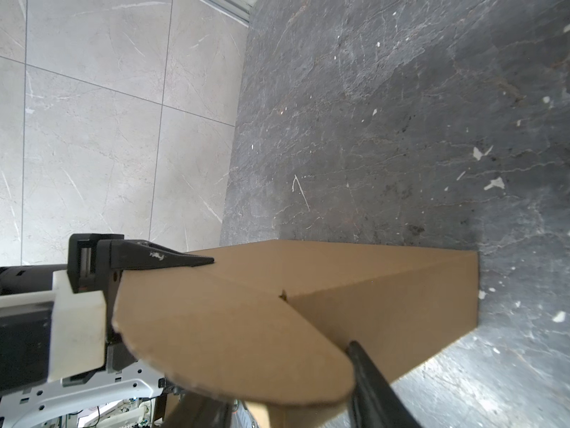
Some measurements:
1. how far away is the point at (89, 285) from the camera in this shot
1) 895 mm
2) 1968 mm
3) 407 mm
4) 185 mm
4
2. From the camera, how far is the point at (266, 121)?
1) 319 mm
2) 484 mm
2
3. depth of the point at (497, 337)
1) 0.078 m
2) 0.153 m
2
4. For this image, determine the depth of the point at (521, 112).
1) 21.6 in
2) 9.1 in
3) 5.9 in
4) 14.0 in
3
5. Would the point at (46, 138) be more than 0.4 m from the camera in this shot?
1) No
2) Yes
2
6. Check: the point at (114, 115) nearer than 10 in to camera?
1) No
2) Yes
1
